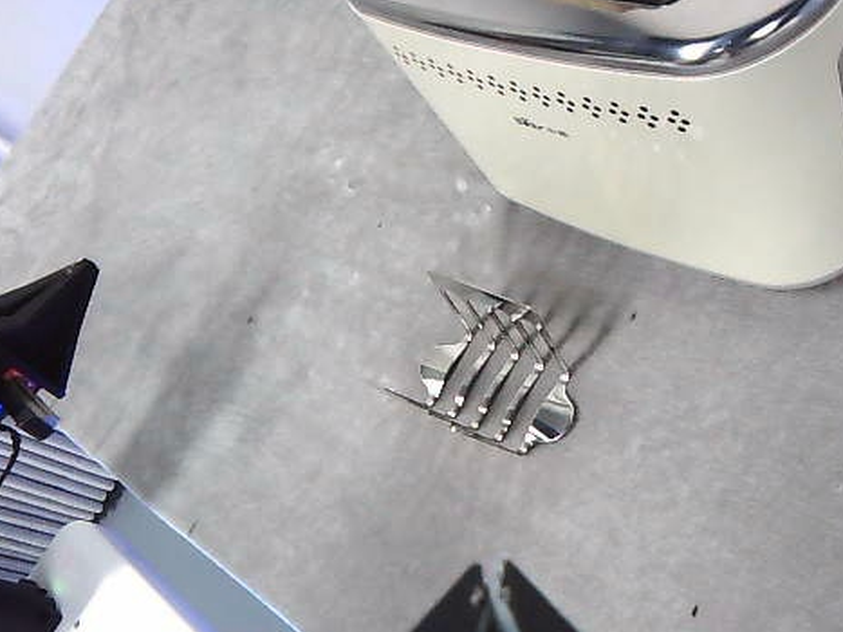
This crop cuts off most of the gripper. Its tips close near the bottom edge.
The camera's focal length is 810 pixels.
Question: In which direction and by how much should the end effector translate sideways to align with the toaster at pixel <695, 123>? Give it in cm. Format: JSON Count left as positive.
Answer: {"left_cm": -7.5}

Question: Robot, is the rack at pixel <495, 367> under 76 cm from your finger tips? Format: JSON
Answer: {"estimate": true}

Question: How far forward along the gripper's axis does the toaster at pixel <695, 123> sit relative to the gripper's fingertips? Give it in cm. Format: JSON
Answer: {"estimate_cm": 21.9}

